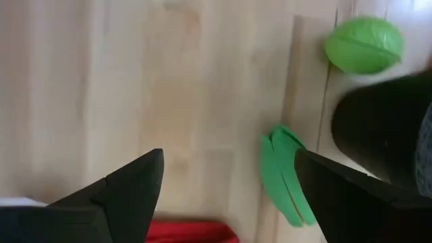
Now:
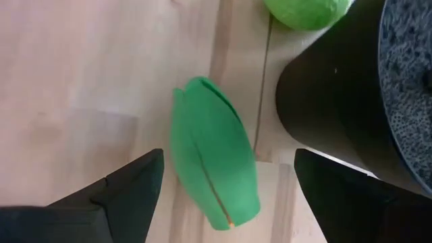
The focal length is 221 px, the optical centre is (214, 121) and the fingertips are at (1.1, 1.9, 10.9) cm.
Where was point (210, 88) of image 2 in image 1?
[289, 134]
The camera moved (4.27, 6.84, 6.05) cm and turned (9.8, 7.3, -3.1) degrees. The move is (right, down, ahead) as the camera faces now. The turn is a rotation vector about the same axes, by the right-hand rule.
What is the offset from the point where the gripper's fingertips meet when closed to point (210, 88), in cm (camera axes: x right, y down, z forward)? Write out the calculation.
In image 1: (289, 134)
Lens distortion: small
With the camera's turn undone = (289, 134) rotated by (-9.8, -7.3, 3.1) degrees = (258, 175)
Parallax in y = 175 - 88 = 87 px
Pixels from centre = 175 - 121 = 54 px
Depth = (focal length * move down - pixels from centre * move ahead) / parallax = (221 * 6.84 - 54 * 6.05) / 87 = (1511.64 - 326.7) / 87 = 1184.94 / 87 = 13.6 cm
Right of the camera = (x - centre x) * depth / focal length = (210 - 214) * 13.6 / 221 = -0.2 cm
Down from the camera = (y - centre y) * depth / focal length = (88 - 121) * 13.6 / 221 = -2.0 cm
From the fingertips = (right, down, depth) - fingertips = (-0.2, -2.0, 13.6) - (1.1, 1.9, 10.9) = (-1.3, -3.9, 2.7) cm
Is that point where the fingertips would close? no
